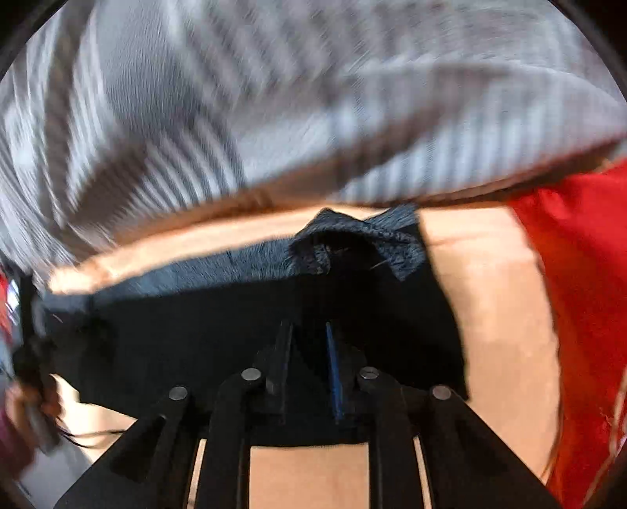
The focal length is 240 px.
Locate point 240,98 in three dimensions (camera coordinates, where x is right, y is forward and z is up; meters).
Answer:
(-0.033, 0.093, 0.084)

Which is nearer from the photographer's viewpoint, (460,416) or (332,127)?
(460,416)

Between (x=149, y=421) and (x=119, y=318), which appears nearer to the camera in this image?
(x=149, y=421)

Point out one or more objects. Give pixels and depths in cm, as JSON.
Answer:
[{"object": "pants", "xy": [196, 325], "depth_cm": 15.4}, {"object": "sheet", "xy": [490, 294], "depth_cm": 12.7}]

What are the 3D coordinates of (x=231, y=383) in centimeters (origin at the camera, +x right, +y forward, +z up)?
(-2.6, 7.2, -3.9)

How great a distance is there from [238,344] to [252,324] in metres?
0.016

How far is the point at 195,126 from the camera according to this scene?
0.347 feet

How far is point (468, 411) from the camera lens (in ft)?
0.176

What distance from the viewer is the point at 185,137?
0.365ft

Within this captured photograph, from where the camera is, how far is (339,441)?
110 mm

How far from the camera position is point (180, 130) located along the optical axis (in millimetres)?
106

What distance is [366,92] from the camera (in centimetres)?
8.9

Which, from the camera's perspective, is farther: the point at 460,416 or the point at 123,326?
the point at 123,326

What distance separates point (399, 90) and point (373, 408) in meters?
0.133

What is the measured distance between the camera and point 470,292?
0.131 m

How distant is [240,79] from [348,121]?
0.193ft

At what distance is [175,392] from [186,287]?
11.7cm

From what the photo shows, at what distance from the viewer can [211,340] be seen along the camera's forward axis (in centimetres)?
14.7
